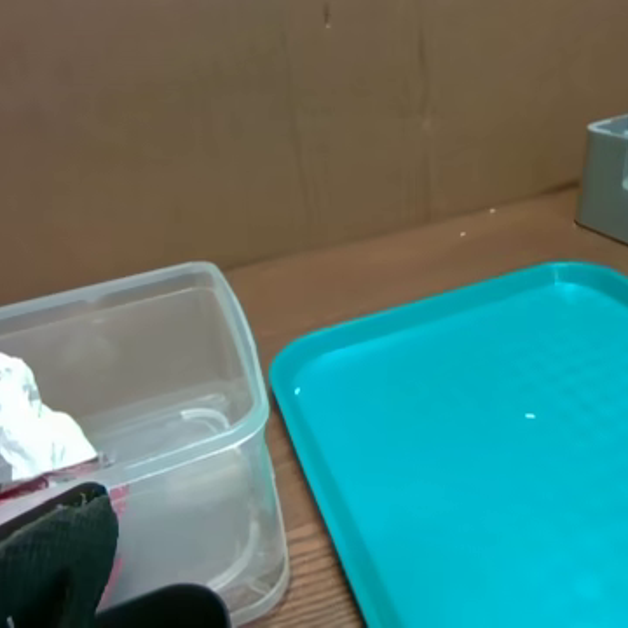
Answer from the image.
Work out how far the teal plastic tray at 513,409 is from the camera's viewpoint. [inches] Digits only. 14.3
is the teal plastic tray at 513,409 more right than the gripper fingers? yep
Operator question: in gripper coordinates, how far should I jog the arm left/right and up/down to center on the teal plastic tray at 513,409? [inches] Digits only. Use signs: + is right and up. (3.2, -5.6)
